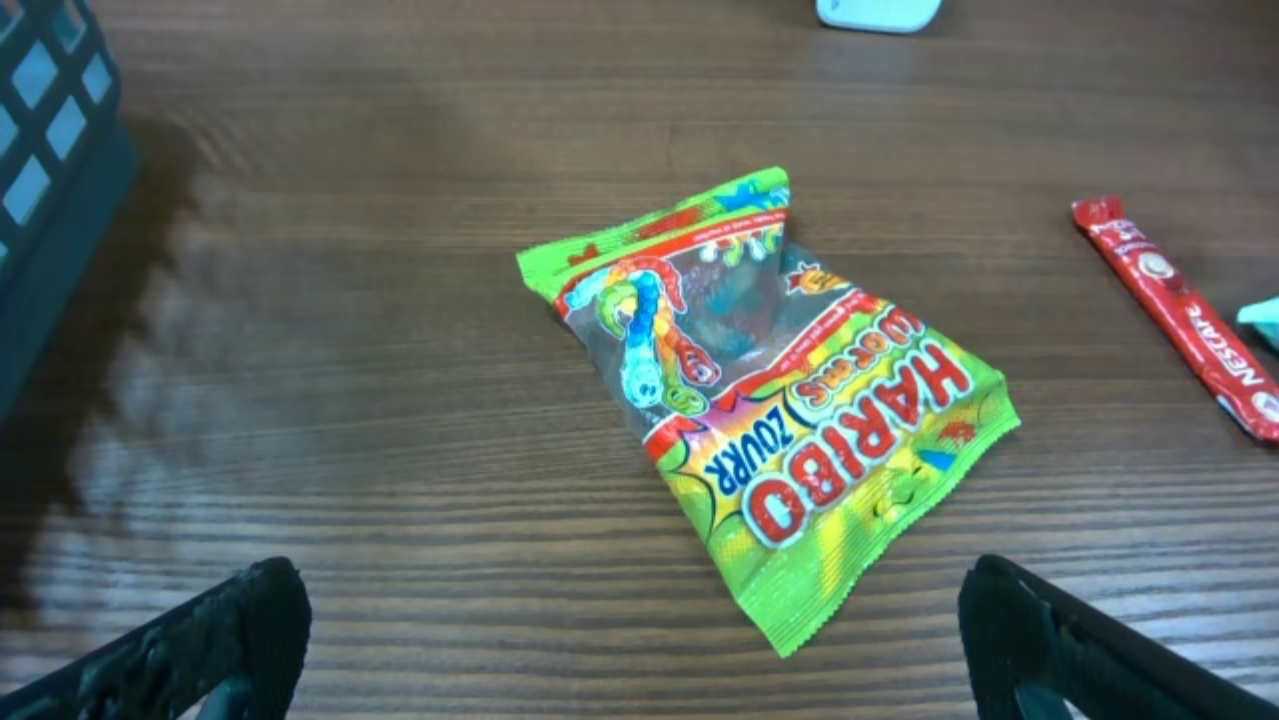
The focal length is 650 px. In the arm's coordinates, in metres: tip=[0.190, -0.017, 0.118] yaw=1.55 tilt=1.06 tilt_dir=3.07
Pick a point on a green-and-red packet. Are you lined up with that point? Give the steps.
Green-and-red packet: at (814, 413)
Where the gripper would land if lowered straight down: (596, 704)
Error right in the image ~ 0.075 m
Error up in the image ~ 0.096 m
Image right, in the arm's axes = (cos(yaw), sin(yaw)) = (cos(1.55), sin(1.55)) = (0.021, 1.000)
Image up, in the arm's axes = (-sin(yaw), cos(yaw)) = (-1.000, 0.021)
Move = error right * image right + error up * image up = 0.075 * (0.021, 1.000) + 0.096 * (-1.000, 0.021) = (-0.094, 0.077) m
New position = tip + move = (0.190, -0.017) + (-0.094, 0.077) = (0.096, 0.060) m
Distance to move = sqrt((-0.094)**2 + 0.077**2) = 0.122 m
Lined up (within 0.02 m)? 0.122 >= 0.02, so no
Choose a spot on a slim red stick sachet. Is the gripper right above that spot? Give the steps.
Slim red stick sachet: at (1224, 363)
Where the gripper would land if lowered straight down: (596, 704)
Error right in the image ~ 0.291 m
Error up in the image ~ 0.148 m
Image right, in the arm's axes = (cos(yaw), sin(yaw)) = (cos(1.55), sin(1.55)) = (0.021, 1.000)
Image up, in the arm's axes = (-sin(yaw), cos(yaw)) = (-1.000, 0.021)
Move = error right * image right + error up * image up = 0.291 * (0.021, 1.000) + 0.148 * (-1.000, 0.021) = (-0.142, 0.294) m
New position = tip + move = (0.190, -0.017) + (-0.142, 0.294) = (0.048, 0.277) m
Distance to move = sqrt((-0.142)**2 + 0.294**2) = 0.326 m
Lined up (within 0.02 m)? 0.326 >= 0.02, so no
